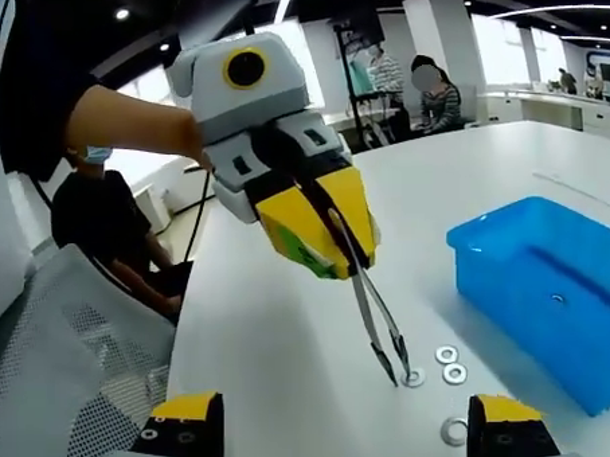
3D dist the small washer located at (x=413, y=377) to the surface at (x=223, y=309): 20.4 centimeters.
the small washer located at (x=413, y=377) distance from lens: 14.7 centimeters.
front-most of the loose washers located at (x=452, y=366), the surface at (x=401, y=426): The surface at (x=401, y=426).
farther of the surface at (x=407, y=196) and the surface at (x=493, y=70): The surface at (x=493, y=70).
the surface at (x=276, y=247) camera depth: 13.3 centimeters.
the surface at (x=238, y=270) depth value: 35.0 centimeters.
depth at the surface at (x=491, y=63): 356.2 centimeters.
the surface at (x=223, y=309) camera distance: 28.2 centimeters.
